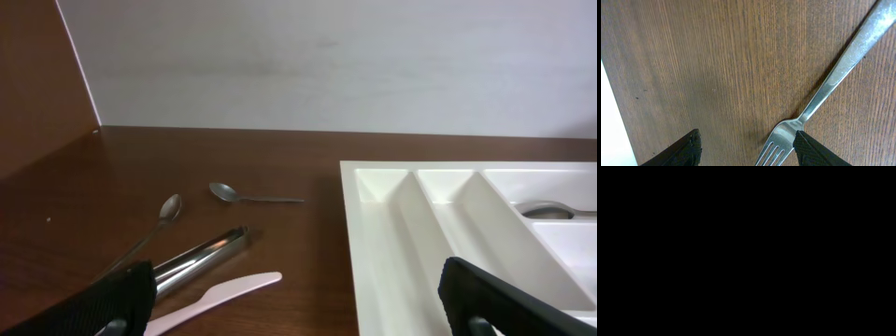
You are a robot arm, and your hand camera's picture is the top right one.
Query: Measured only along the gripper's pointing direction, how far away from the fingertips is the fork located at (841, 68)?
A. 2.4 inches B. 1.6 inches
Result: B
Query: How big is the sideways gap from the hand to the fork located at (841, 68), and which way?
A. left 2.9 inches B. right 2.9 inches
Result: B
